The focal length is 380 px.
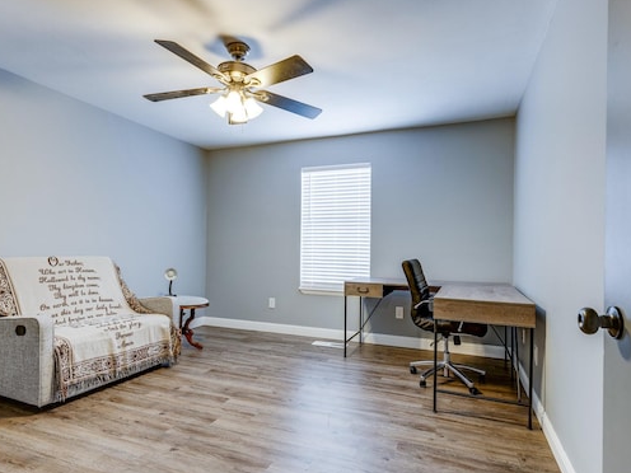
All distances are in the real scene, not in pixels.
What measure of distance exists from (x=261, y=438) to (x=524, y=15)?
2807 mm

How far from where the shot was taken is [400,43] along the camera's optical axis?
2500 millimetres

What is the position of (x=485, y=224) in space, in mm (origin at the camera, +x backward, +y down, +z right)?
(-3879, -120, 1715)

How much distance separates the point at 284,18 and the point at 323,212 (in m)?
2.57

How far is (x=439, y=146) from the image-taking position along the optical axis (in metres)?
4.06

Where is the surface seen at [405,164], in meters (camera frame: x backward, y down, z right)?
(-4.19, -0.78, 0.98)

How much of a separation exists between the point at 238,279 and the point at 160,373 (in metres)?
1.90

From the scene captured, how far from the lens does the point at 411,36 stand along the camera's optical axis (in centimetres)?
241

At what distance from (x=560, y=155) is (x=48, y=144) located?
376cm

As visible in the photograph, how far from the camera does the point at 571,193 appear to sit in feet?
5.79

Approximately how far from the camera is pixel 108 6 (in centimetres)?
212

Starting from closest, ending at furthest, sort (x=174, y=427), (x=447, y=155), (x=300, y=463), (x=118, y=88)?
(x=300, y=463), (x=174, y=427), (x=118, y=88), (x=447, y=155)

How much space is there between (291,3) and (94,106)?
8.14 ft

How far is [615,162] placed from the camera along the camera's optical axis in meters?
0.76

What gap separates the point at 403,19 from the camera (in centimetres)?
224

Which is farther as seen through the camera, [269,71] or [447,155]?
[447,155]

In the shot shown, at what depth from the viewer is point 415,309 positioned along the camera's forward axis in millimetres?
3036

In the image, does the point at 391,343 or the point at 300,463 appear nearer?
the point at 300,463

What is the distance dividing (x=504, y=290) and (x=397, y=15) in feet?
7.17

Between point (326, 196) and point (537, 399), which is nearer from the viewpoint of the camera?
point (537, 399)

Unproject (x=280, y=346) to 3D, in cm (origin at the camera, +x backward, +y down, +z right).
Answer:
(-407, 118, -37)

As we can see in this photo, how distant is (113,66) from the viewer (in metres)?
2.82

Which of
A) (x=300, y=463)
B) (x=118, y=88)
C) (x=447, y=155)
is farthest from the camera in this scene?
(x=447, y=155)
